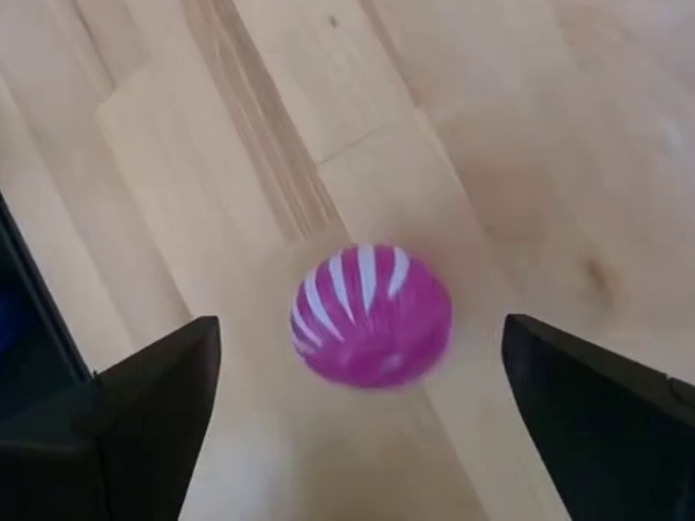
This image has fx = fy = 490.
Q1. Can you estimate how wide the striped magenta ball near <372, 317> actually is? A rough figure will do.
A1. 2 in

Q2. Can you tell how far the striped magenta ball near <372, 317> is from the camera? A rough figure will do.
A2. 6 in

